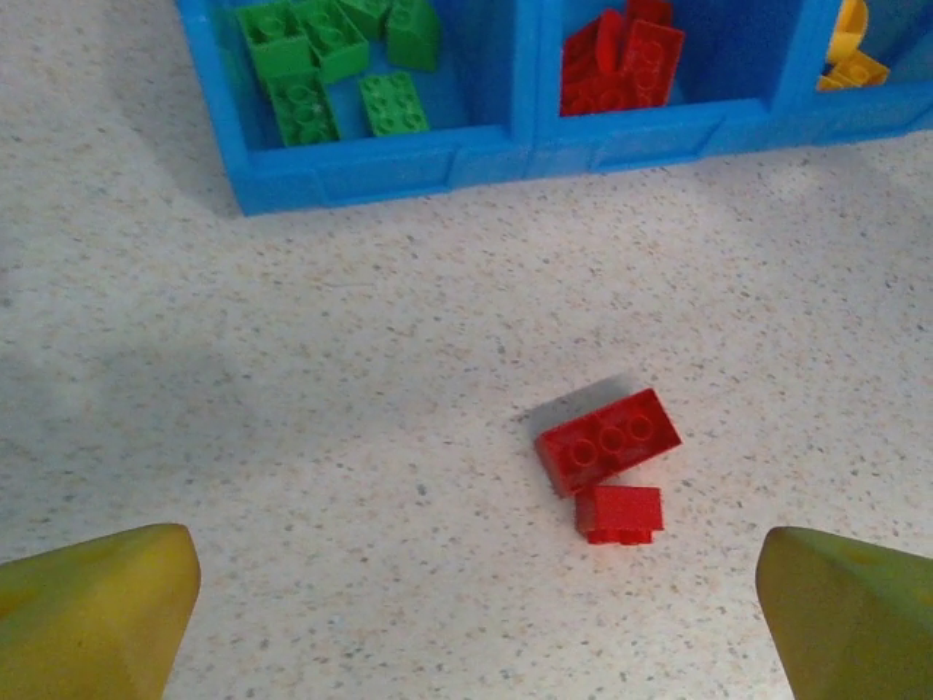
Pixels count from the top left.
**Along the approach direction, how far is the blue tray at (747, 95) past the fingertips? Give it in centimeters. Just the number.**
29.7

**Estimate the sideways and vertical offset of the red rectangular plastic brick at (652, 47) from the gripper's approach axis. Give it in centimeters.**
right by 10.7; up by 8.1

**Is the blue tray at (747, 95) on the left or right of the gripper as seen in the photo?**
right

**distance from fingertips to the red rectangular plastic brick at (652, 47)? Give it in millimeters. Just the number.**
355

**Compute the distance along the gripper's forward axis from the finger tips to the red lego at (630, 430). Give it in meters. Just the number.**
0.163

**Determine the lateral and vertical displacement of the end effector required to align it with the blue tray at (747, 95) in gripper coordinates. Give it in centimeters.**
right by 15.8; up by 5.5

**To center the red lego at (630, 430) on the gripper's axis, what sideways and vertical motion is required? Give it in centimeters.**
right by 7.6; down by 8.9

